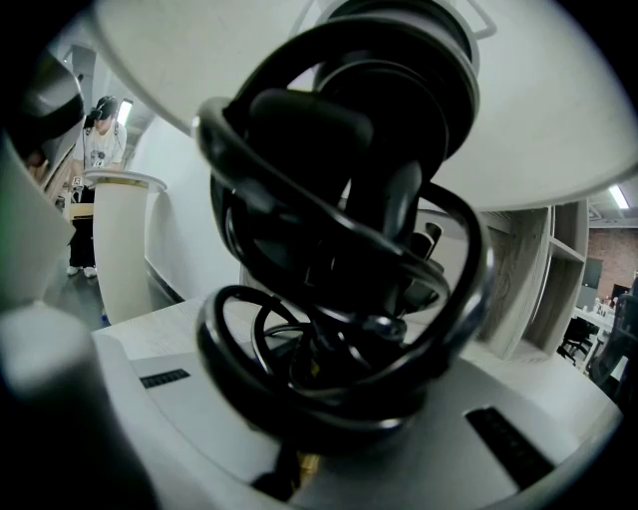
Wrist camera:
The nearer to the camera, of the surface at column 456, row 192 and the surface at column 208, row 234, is the surface at column 456, row 192.
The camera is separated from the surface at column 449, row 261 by 29.6 centimeters.
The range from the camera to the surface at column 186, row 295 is 69.5 centimeters.
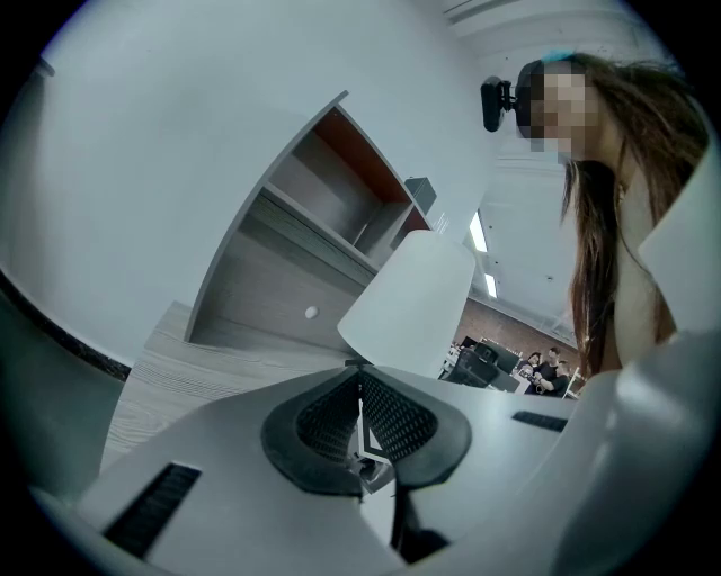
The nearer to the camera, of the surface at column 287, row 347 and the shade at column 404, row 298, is the shade at column 404, row 298.
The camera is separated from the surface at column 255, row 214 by 33.2 centimeters.
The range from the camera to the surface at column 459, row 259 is 19.3 centimeters.
